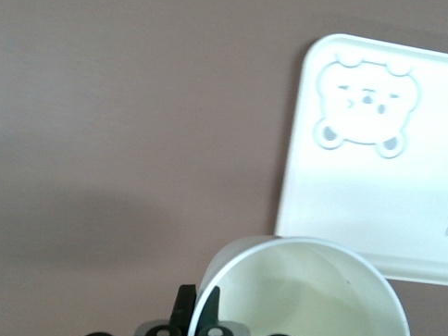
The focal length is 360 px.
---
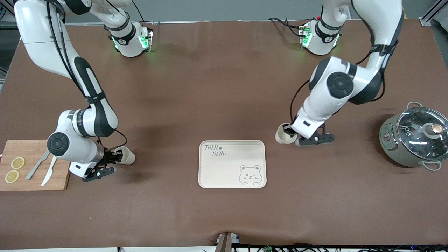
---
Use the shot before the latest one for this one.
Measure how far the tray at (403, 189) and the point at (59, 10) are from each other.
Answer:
Between the tray at (403, 189) and the point at (59, 10), the distance is 36.2 cm.
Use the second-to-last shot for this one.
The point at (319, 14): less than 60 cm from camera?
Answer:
yes
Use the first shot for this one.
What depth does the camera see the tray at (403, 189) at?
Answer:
The depth of the tray at (403, 189) is 35.6 cm.
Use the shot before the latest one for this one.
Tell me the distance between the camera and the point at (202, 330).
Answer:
The camera is separated from the point at (202, 330) by 11.9 cm.
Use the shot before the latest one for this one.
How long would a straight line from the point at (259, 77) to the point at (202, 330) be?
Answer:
The Euclidean distance from the point at (259, 77) to the point at (202, 330) measures 26.2 cm.
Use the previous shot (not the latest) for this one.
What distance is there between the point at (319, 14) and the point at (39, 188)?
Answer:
The Euclidean distance from the point at (319, 14) to the point at (39, 188) measures 30.3 cm.
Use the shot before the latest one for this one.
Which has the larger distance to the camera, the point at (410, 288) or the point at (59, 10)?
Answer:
Checking the point at (410, 288) against the point at (59, 10), the farther from the camera turns out to be the point at (410, 288).
